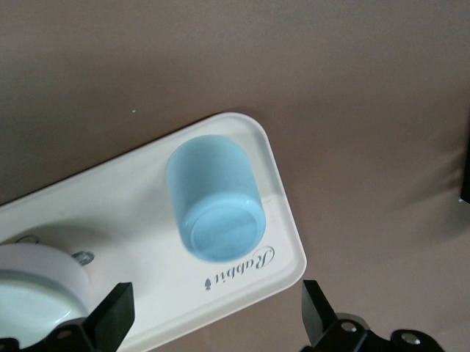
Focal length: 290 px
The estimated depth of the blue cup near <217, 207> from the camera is 17 centimetres.
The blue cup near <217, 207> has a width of 6 centimetres.
